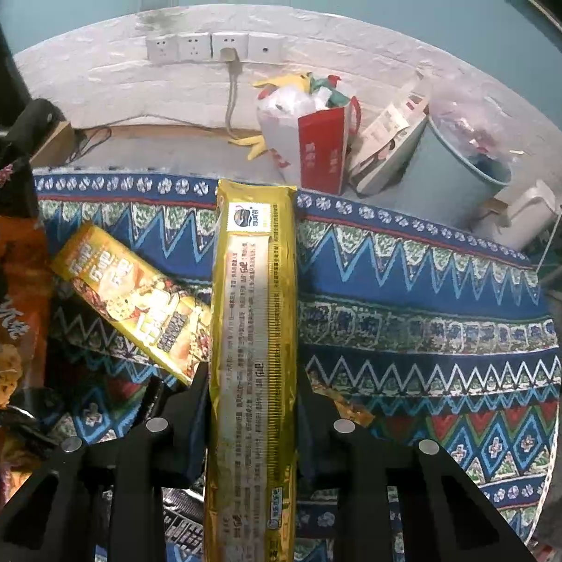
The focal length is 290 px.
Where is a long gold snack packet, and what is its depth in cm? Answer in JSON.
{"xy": [254, 325], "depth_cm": 10.1}
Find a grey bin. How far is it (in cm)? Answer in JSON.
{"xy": [463, 163], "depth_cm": 38.4}
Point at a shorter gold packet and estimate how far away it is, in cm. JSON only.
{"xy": [133, 293], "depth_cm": 14.8}
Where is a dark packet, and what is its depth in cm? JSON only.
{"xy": [179, 520], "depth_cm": 11.1}
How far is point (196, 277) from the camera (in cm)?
18.1
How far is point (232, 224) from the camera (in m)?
0.117
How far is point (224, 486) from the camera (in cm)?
8.0
